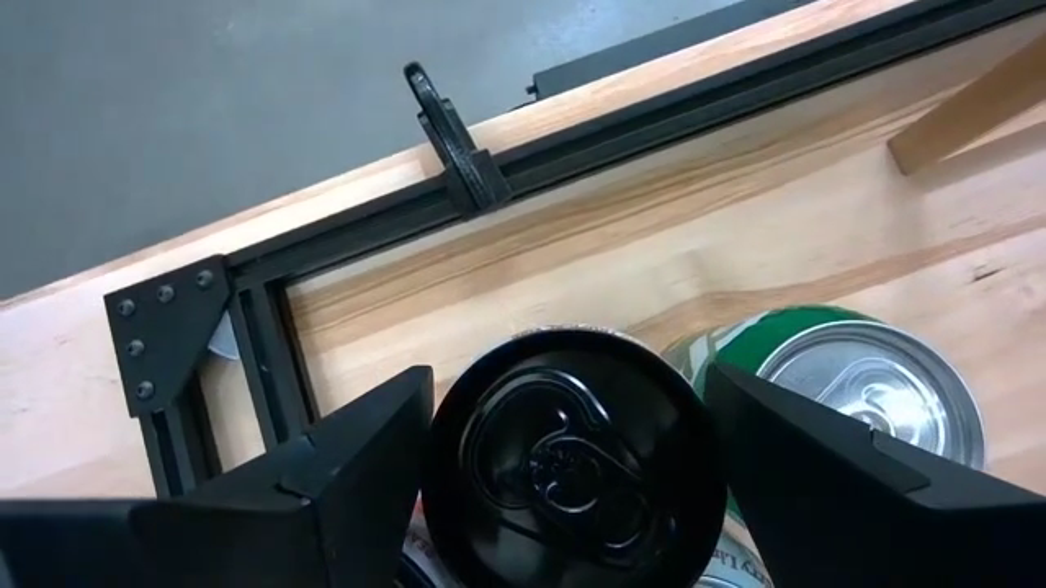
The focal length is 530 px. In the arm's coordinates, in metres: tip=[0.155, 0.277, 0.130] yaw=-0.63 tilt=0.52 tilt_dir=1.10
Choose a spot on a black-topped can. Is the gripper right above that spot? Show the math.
Black-topped can: pixel (569, 449)
Where the gripper would land: (575, 391)
Offset right in the picture ≈ -0.001 m
Offset up in the picture ≈ -0.012 m
Picture right, in the arm's axes = (cos(yaw), sin(yaw)) = (cos(-0.63), sin(-0.63)) = (0.808, -0.589)
Picture up, in the arm's axes = (-sin(yaw), cos(yaw)) = (0.589, 0.808)
Move = offset right × picture right + offset up × picture up = -0.001 × (0.808, -0.589) + (-0.012) × (0.589, 0.808) = (-0.008, -0.009) m
New position = tip + move = (0.155, 0.277) + (-0.008, -0.009) = (0.147, 0.268) m
Length of the move = √((-0.008)² + (-0.009)²) = 0.012 m
Lined up (within 0.02 m)? 0.012 < 0.02, so yes
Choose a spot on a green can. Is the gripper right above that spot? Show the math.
Green can: pixel (850, 384)
Where the gripper would land: (575, 391)
Offset right in the picture ≈ 0.062 m
Offset up in the picture ≈ 0.000 m
Picture right, in the arm's axes = (cos(yaw), sin(yaw)) = (cos(-0.63), sin(-0.63)) = (0.808, -0.589)
Picture up, in the arm's axes = (-sin(yaw), cos(yaw)) = (0.589, 0.808)
Move = offset right × picture right + offset up × picture up = 0.062 × (0.808, -0.589) + 0.000 × (0.589, 0.808) = (0.050, -0.037) m
New position = tip + move = (0.155, 0.277) + (0.050, -0.037) = (0.205, 0.240) m
Length of the move = √(0.050² + (-0.037)²) = 0.062 m
Lined up (within 0.02 m)? 0.062 ≥ 0.02, so no
